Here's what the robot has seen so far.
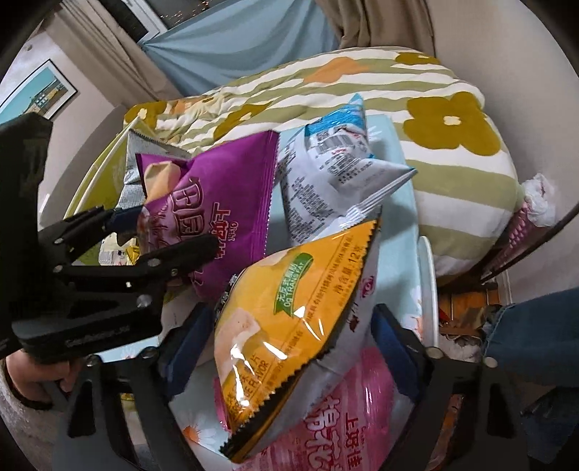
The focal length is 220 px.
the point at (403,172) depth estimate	124mm
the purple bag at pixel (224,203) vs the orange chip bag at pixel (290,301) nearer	The orange chip bag
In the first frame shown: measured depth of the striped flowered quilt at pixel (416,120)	418mm
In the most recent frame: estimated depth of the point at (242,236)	136mm
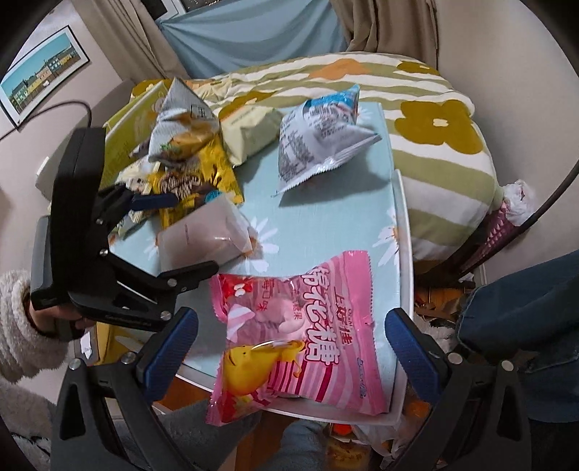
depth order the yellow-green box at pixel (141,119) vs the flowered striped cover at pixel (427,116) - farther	The flowered striped cover
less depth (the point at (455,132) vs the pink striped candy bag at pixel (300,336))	The pink striped candy bag at pixel (300,336)
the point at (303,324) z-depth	109mm
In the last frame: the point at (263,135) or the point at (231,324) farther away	The point at (263,135)
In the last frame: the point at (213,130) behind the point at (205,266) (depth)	64mm
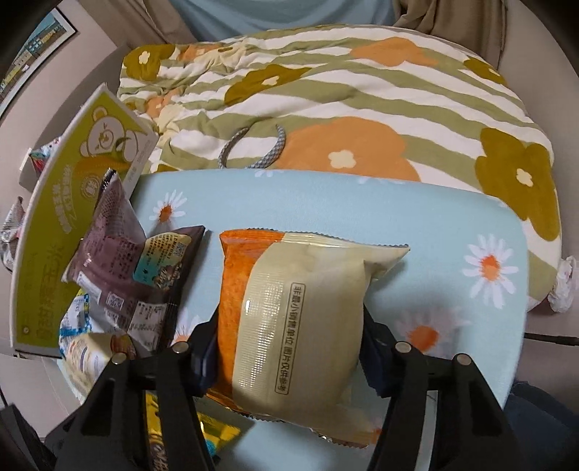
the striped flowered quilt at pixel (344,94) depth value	412mm
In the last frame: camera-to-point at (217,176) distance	190mm
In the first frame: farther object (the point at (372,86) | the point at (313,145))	The point at (372,86)
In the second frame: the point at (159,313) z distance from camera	116mm
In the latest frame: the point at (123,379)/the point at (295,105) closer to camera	The point at (123,379)
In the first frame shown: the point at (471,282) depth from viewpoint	648mm
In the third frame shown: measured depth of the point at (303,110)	426mm
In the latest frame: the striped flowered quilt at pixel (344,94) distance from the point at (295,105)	118mm
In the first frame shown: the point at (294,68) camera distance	745mm
